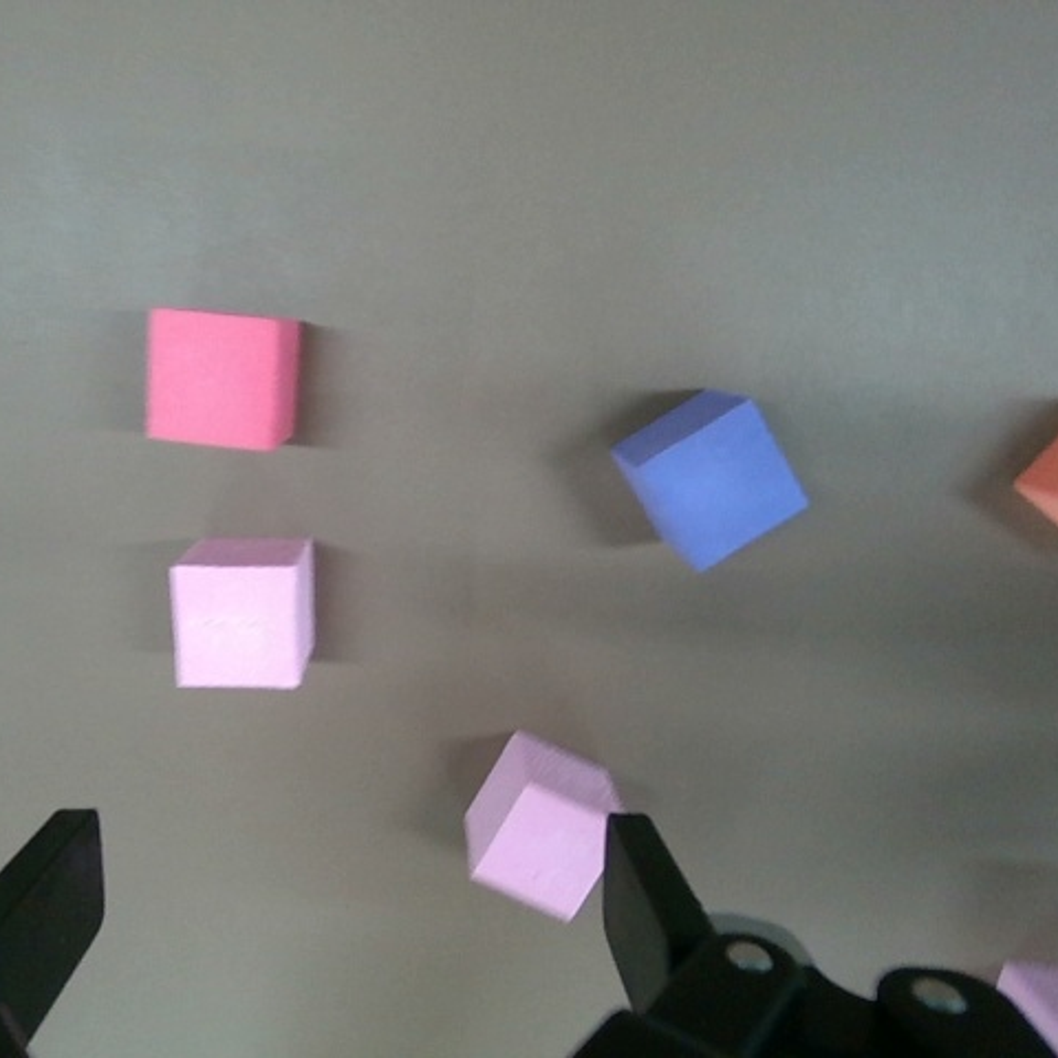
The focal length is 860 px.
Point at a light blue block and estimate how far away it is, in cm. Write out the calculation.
Position in the image: (710, 474)
Edges: (672, 412), (750, 540)
Apparent size = sqrt((750 - 672)**2 + (540 - 412)**2) = 150 px
Actual size ~ 7.5 cm
Depth = focal length * actual size / apparent size = 860 * 7.5 / 150 = 43.0 cm
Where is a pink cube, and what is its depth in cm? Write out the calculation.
Position in the image: (534, 821)
Edges: (509, 896), (574, 754)
Apparent size = sqrt((574 - 509)**2 + (896 - 754)**2) = 156 px
Actual size ~ 8.6 cm
Depth = focal length * actual size / apparent size = 860 * 8.6 / 156 = 47.4 cm
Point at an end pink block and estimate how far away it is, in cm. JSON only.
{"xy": [1056, 997], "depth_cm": 49.9}
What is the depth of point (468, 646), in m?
0.482
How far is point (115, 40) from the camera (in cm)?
41.1
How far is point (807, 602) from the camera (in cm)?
47.1
